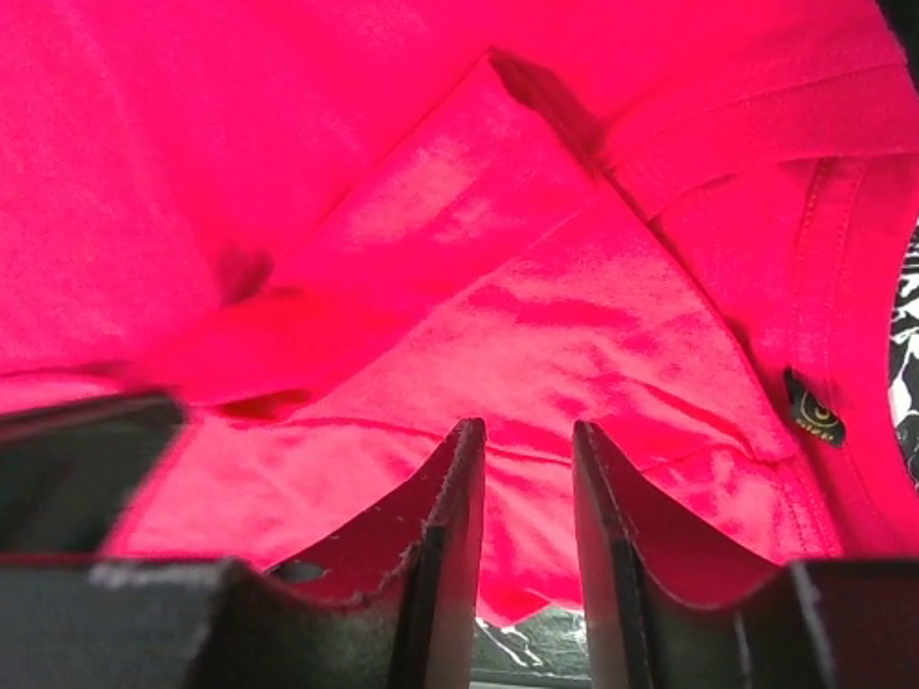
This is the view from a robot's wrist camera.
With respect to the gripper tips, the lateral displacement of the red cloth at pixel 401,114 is 0.032 m to the left.
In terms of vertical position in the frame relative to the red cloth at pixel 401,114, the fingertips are further down.
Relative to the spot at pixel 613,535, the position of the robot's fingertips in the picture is higher.
